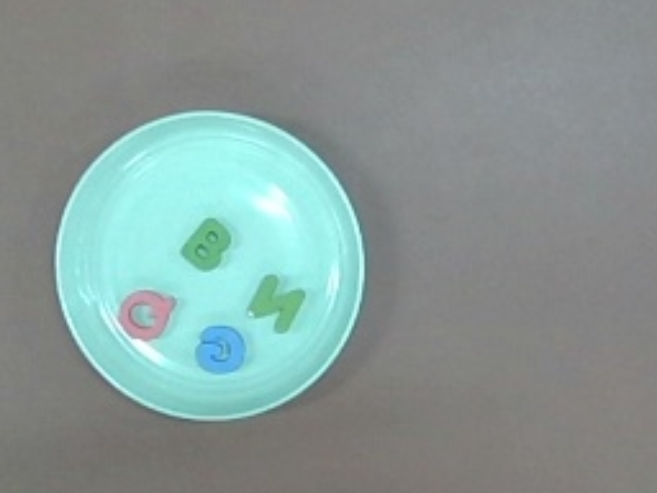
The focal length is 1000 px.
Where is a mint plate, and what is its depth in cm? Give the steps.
Pixel: (211, 157)
Edges: (55, 265), (365, 265)
Apparent span = 365 - 55 = 310 px
Physical span ≈ 20.0 cm
Distance = focal length * physical span / apparent span = 1000 * 20.0 / 310 = 64.5 cm
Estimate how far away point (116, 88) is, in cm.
65.2
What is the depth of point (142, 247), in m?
0.66
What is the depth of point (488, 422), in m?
0.67
